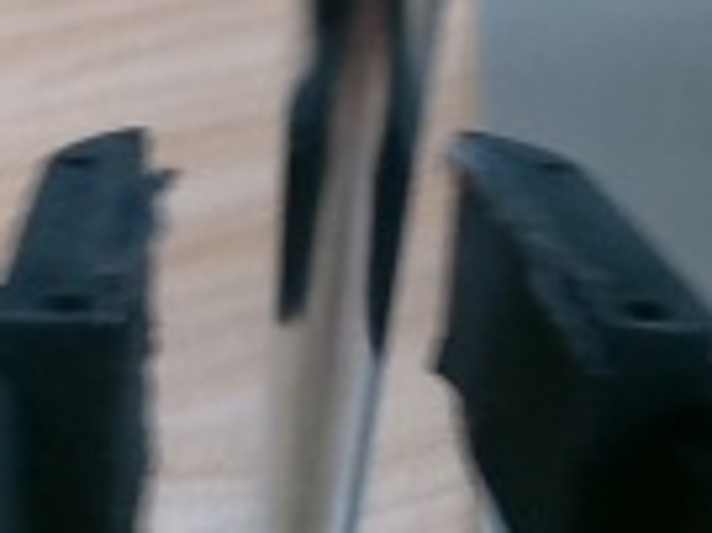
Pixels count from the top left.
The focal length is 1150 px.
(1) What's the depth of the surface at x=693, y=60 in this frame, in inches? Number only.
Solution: 11.2
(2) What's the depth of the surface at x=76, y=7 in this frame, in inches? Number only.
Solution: 11.1
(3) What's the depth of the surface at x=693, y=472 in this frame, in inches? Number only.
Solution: 3.0
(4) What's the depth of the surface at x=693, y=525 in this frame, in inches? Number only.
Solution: 3.0
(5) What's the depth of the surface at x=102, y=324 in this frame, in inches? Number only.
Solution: 2.9
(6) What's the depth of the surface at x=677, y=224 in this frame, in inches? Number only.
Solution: 9.7
